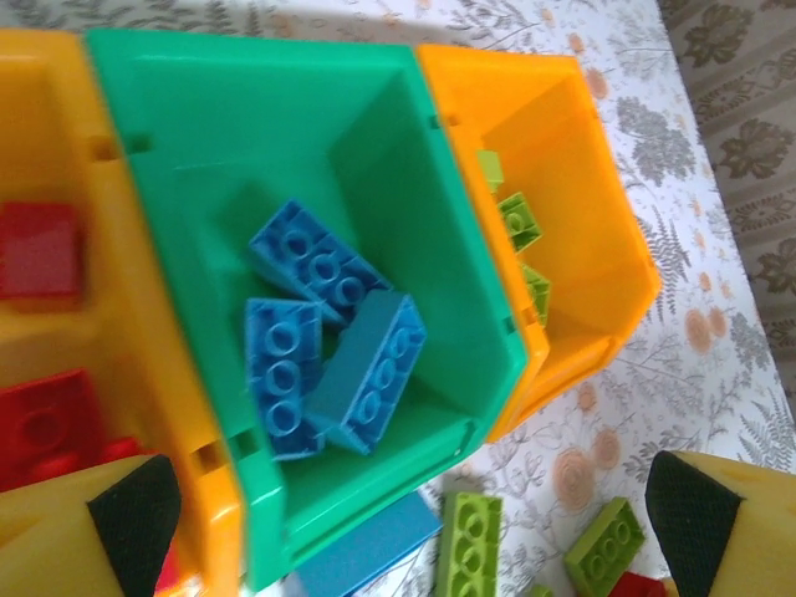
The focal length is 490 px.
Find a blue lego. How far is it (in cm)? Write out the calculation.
Pixel: (296, 254)
Edges: (265, 226), (357, 305)
Size in the image = √((357 − 265)² + (305 − 226)²) = 121 px
Real size ≈ 5.3 cm
Depth = focal length × real size / size in the image = 490 × 5.3 / 121 = 21.5 cm
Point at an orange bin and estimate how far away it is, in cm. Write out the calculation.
Pixel: (520, 106)
Edges: (517, 54), (578, 381)
Size in the image = √((578 − 517)² + (381 − 54)²) = 333 px
Real size ≈ 18.2 cm
Depth = focal length × real size / size in the image = 490 × 18.2 / 333 = 26.8 cm
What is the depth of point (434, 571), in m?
0.244
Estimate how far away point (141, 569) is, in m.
0.083
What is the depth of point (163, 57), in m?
0.143
